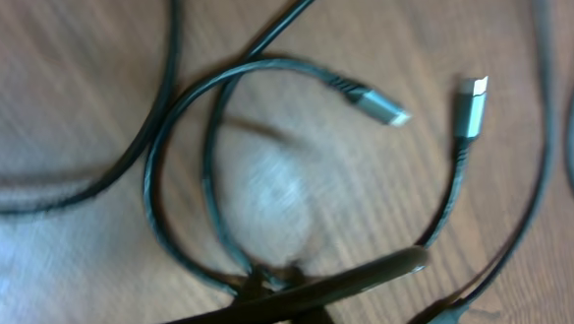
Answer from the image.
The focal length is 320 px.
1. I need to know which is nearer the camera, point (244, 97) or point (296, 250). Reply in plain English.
Point (244, 97) and point (296, 250) differ in depth, and the closer of them is point (244, 97).
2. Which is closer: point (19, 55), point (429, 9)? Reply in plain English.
Looking at point (19, 55) and point (429, 9), the camera sits closer to point (19, 55).
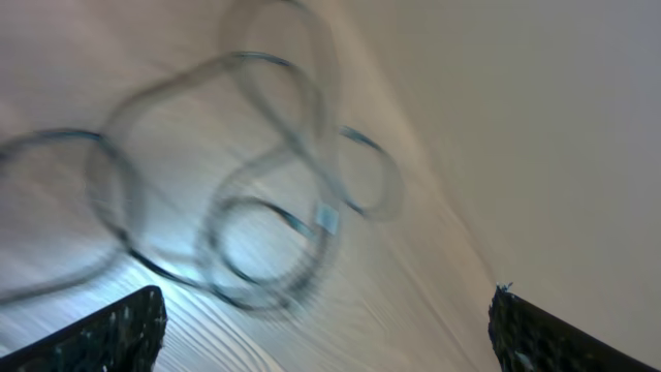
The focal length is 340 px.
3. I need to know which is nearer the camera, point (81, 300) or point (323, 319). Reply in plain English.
Point (81, 300) and point (323, 319) differ in depth, and the closer of them is point (81, 300).
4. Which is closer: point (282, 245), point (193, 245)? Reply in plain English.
Looking at point (282, 245) and point (193, 245), the camera sits closer to point (193, 245).
